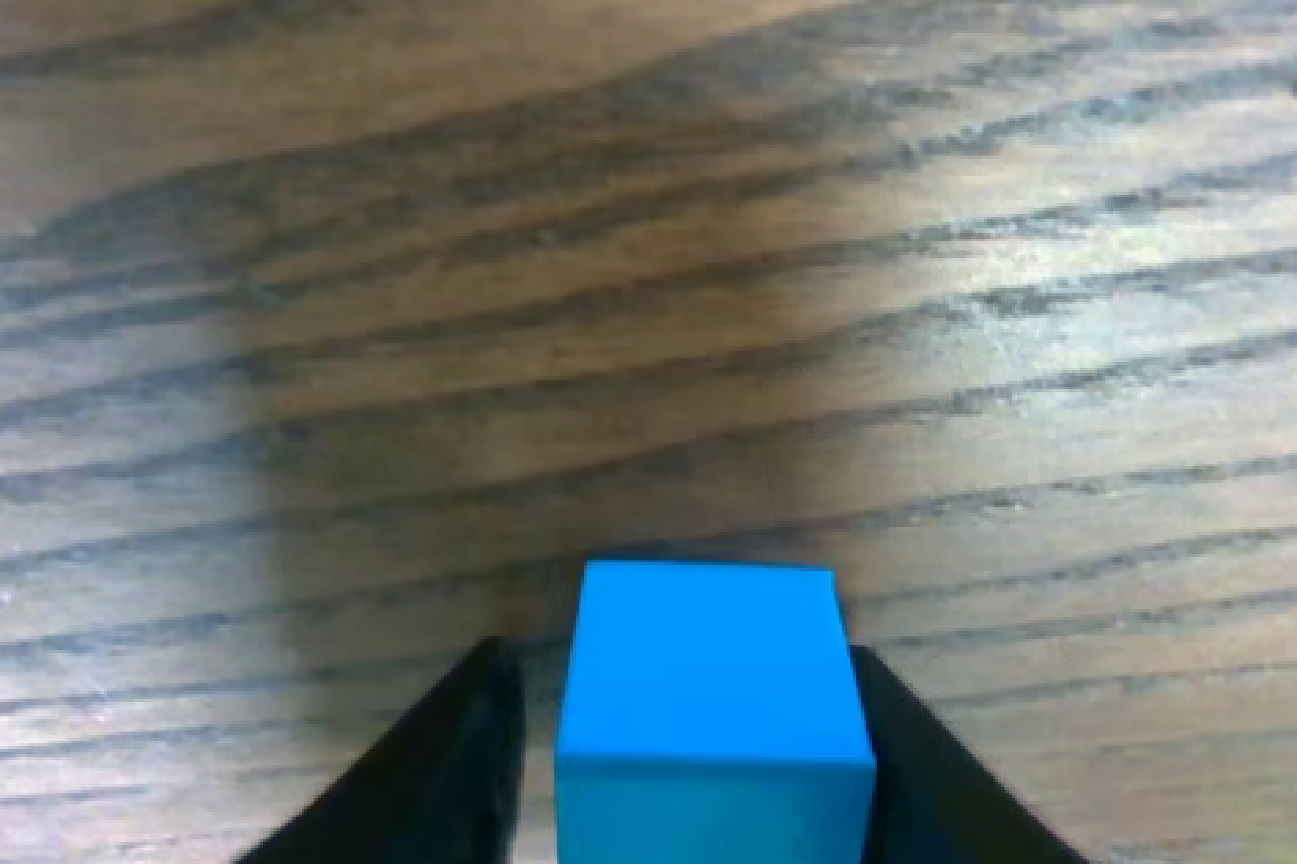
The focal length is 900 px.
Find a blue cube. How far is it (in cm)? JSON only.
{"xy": [714, 761], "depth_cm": 7.1}
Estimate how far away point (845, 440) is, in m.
0.087
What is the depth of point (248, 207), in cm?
7.7
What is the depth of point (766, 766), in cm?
7.1
